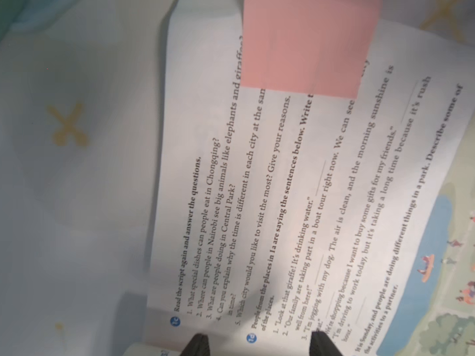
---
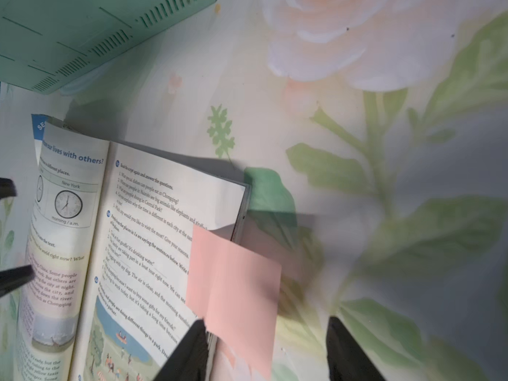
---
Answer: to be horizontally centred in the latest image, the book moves right.
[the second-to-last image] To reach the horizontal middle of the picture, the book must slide left.
